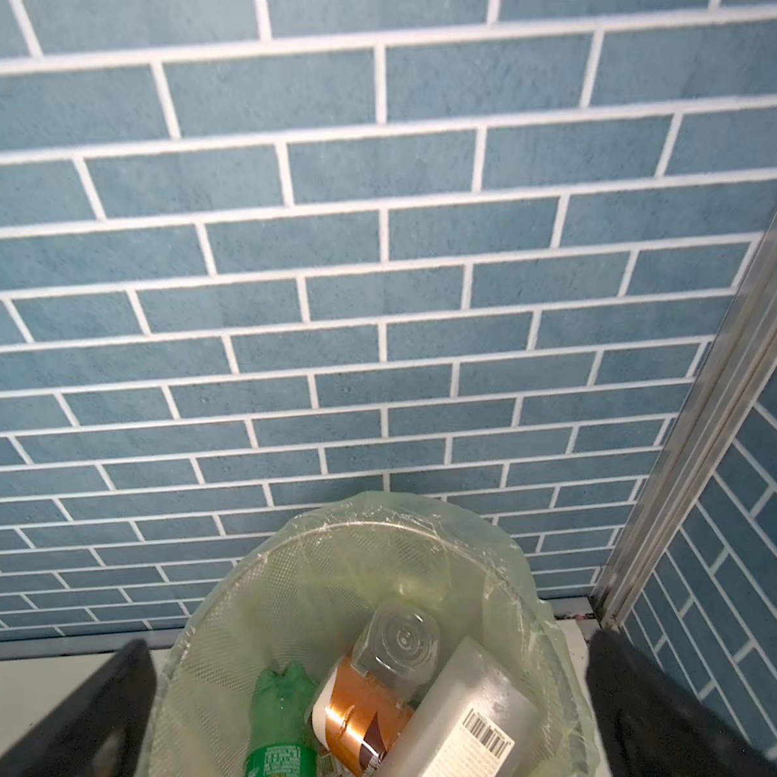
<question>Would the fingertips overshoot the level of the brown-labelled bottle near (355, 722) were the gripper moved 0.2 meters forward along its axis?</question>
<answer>Yes</answer>
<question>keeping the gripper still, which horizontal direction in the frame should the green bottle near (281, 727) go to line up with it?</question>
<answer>Right</answer>
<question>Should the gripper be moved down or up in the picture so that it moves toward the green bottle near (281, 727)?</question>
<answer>Down</answer>
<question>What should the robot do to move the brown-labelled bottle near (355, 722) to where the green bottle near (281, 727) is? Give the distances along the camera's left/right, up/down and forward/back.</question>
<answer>0.059 meters to the left, 0.020 meters down, 0.025 meters forward</answer>
